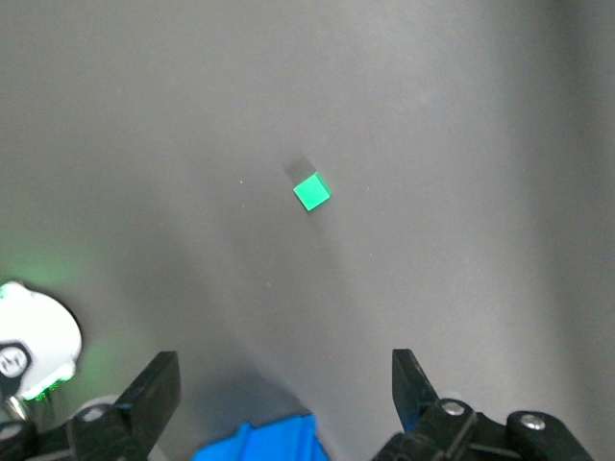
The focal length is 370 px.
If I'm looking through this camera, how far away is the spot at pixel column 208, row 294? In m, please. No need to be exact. around 0.59 metres
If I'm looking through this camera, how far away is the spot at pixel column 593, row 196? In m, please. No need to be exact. around 0.49 metres
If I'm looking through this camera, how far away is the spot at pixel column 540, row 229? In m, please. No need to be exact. around 0.51 metres
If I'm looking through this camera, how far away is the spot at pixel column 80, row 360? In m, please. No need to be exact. around 0.66 metres
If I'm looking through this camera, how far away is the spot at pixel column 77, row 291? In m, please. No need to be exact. around 0.62 metres
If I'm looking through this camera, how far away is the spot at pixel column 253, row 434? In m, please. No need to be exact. around 0.65 metres
